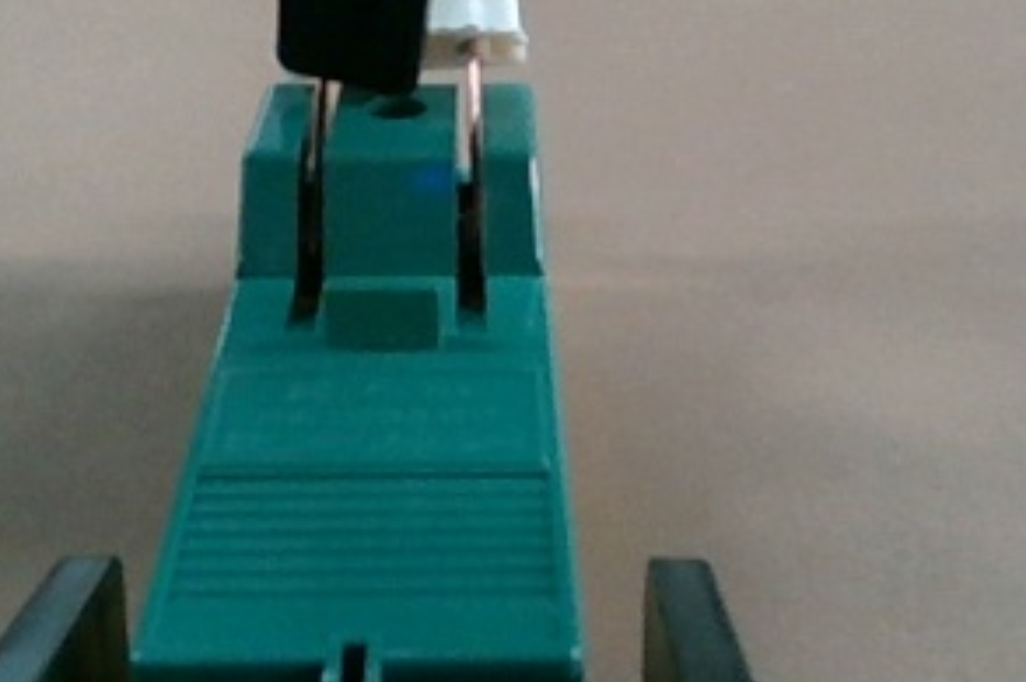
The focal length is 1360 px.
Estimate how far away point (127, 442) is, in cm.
20.4
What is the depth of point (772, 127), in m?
0.314
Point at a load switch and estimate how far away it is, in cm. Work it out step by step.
Position in the image: (365, 522)
Edges: (180, 482), (569, 482)
Size in pixels = 569 - 180 = 389 px
True size ~ 4.2 cm
Depth = focal length * true size / size in pixels = 1360 * 4.2 / 389 = 14.7 cm
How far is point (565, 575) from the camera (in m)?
0.136
